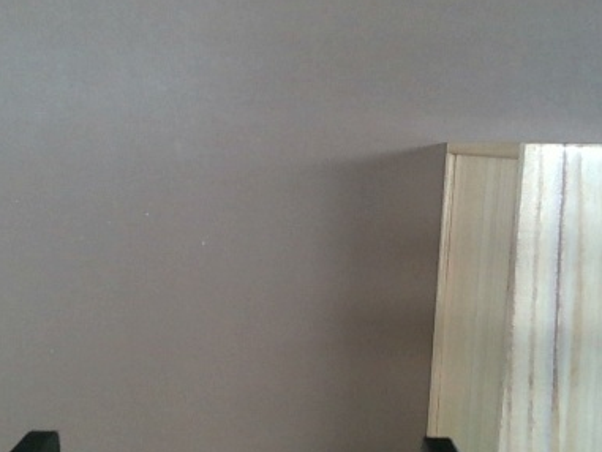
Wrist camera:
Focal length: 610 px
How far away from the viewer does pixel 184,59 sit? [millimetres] About 621 millimetres
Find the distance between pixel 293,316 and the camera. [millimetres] About 657 millimetres
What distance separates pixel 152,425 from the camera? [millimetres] About 670 millimetres
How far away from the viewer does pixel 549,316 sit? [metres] About 0.442 metres
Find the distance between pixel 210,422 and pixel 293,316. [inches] About 6.0 inches
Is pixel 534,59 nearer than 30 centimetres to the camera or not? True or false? False
